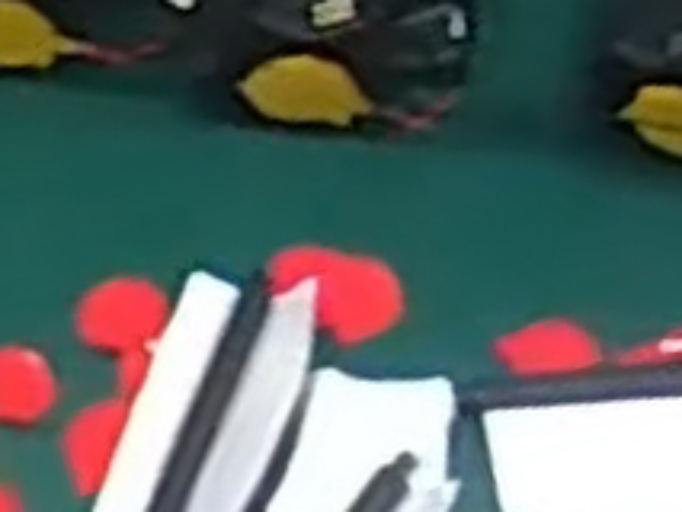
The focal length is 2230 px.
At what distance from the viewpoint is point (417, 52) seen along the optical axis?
16.98 inches

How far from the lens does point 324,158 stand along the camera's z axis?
0.43 m

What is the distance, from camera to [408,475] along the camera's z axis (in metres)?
0.39

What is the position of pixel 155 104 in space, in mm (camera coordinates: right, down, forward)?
(-36, -30, 433)

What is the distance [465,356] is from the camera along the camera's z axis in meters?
0.41

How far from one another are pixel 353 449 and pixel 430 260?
44 mm

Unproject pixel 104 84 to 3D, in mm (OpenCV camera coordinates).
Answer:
(-46, -33, 434)

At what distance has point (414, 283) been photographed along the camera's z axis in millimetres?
417

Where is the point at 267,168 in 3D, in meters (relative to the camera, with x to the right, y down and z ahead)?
(-0.014, -0.017, 0.427)

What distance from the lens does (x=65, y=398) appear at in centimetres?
39.8

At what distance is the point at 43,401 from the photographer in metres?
0.40

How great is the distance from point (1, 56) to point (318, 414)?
0.09 m

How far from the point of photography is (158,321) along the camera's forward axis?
406mm

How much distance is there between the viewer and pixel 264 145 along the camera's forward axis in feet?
1.41
